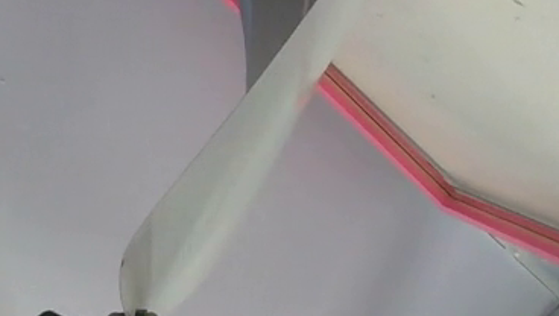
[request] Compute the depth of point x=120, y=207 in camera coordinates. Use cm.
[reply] 60.0
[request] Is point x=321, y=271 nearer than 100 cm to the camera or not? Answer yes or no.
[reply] Yes
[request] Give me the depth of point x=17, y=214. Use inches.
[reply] 22.1
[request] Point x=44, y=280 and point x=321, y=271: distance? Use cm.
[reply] 28.9
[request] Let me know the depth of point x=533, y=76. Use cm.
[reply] 35.0
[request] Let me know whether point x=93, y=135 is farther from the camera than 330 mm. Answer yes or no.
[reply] Yes
